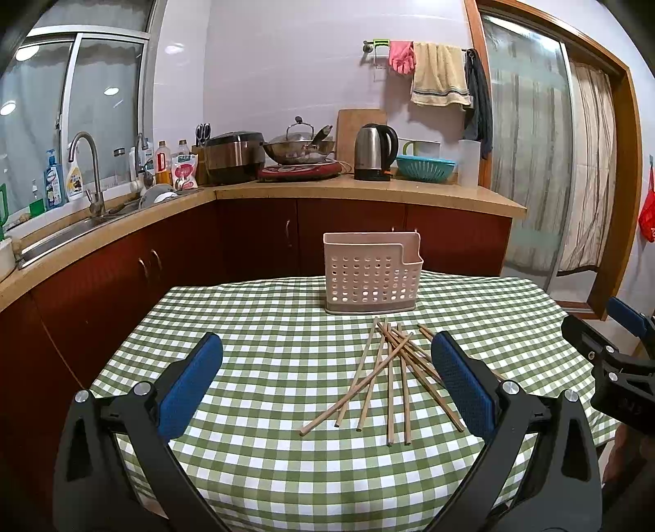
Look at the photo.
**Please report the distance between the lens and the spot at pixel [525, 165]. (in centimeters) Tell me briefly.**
The distance from the camera to the spot at pixel [525, 165] is 115.4 cm.

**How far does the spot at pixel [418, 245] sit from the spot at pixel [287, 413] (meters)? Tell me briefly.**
The spot at pixel [287, 413] and the spot at pixel [418, 245] are 0.377 m apart.

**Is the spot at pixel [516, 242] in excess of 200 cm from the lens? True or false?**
False

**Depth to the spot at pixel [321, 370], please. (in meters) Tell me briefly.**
The spot at pixel [321, 370] sits 0.353 m from the camera.

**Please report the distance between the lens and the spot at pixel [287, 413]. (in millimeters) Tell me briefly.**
In this image, the depth of the spot at pixel [287, 413] is roughly 279 mm.

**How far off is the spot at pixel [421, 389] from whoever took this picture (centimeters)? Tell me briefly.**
Looking through the camera, the spot at pixel [421, 389] is about 30.5 cm away.

